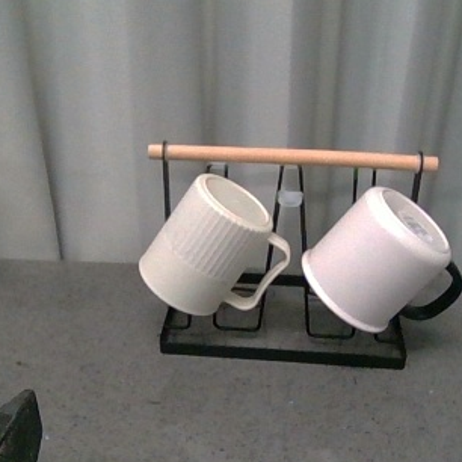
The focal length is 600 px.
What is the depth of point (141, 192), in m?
0.65
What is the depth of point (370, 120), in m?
0.63
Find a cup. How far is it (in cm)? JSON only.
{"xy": [216, 230], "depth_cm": 47.4}
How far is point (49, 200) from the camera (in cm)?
67.8
